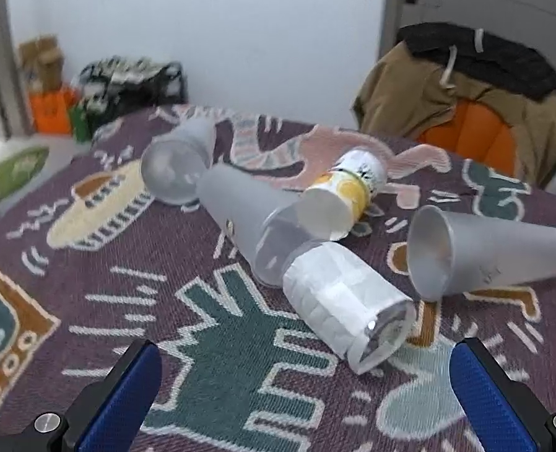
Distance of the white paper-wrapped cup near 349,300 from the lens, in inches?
Depth: 10.3 in.

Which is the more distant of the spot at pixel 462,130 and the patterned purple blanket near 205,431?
The spot at pixel 462,130 is deeper.

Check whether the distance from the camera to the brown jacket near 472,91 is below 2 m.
yes

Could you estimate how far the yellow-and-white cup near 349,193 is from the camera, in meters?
Somewhere near 0.377 m.

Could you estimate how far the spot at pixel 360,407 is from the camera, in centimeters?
Maybe 25.7 cm.

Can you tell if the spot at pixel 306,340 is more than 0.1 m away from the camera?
yes

